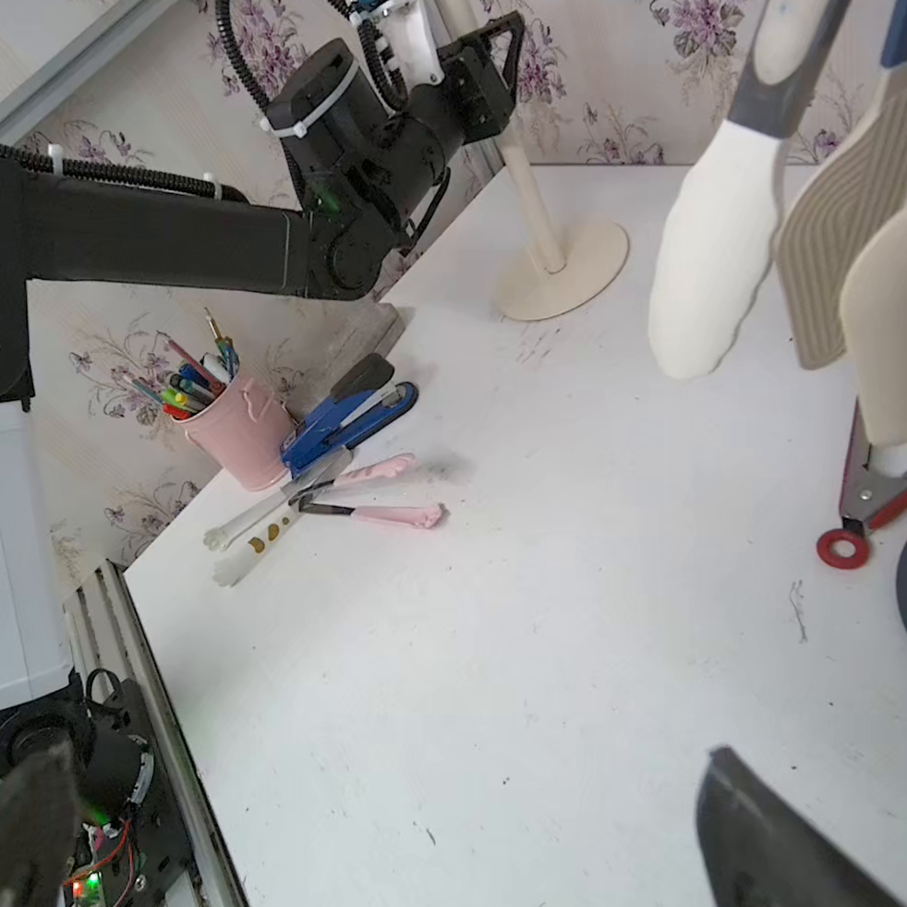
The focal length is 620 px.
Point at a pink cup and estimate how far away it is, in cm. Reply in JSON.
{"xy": [242, 430], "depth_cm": 63.8}
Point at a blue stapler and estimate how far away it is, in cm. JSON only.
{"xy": [353, 415], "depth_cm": 64.4}
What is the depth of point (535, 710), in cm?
38.2
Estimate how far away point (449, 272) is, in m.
0.760
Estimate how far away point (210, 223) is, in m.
0.399
